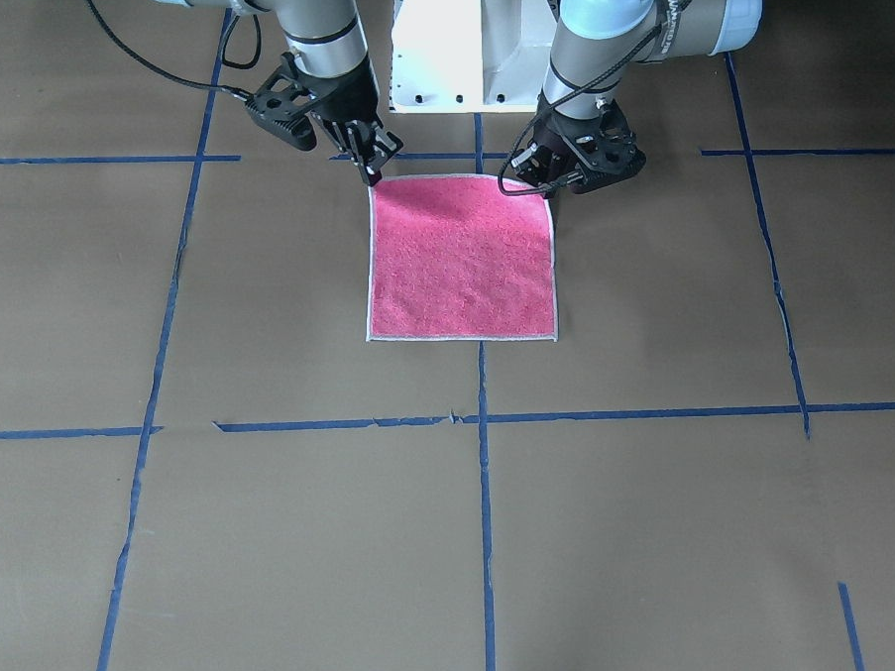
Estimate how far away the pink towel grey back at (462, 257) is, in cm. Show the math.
True size: about 24.9 cm
Edge pixels: (369, 257), (554, 257)
Size in the image = 554 - 369 = 185 px
Focal length: about 680 px
Distance from the camera = focal length * true size / size in the image = 680 * 24.9 / 185 = 91.5 cm
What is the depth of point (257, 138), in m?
0.992
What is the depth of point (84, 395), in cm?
82.1
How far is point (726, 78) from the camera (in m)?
1.075
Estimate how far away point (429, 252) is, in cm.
92.5
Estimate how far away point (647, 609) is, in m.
0.752
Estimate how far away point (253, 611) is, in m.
0.736
